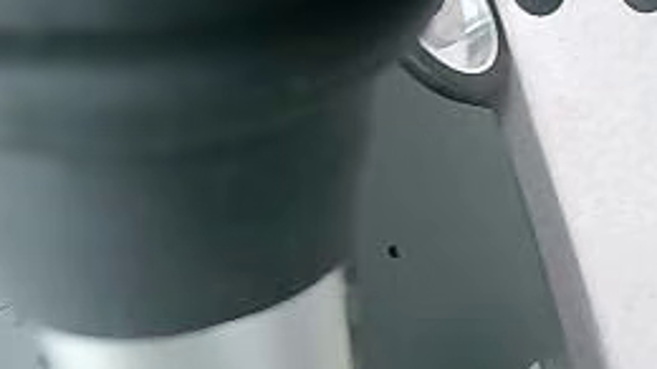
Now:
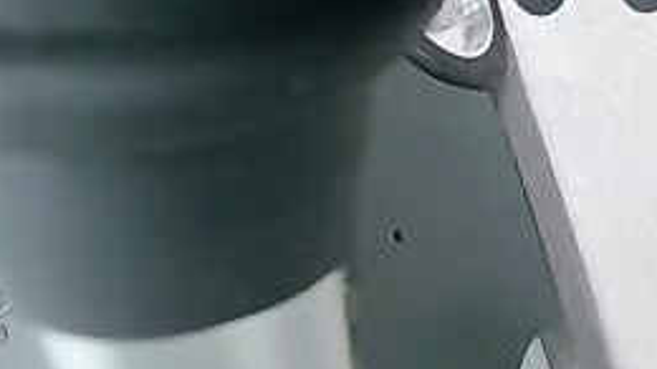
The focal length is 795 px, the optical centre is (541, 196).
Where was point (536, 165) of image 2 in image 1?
[538, 186]
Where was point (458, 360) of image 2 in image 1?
out of view
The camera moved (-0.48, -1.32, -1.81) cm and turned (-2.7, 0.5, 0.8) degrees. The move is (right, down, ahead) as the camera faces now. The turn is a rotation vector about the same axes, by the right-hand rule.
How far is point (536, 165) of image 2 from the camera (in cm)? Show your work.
Same point in image 1: (538, 186)
Lens distortion: small
Corrected for the turn = (538, 186) rotated by (2.7, -0.5, -0.8) degrees = (531, 149)
Shift in y = 149 - 165 = -16 px
Pixels from centre = 149 - 196 = -47 px
Depth = (focal length * move down - pixels from centre * move ahead) / shift = (795 * (-1.32) - (-47) * (-1.81)) / (-16) = (-1049.4 - 85.07) / (-16) = -1134.47 / (-16) = 70.9 cm
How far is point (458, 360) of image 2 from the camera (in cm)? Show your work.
Same point in image 1: out of view, so can't triangulate
Estimated depth ≈ 54.7 cm
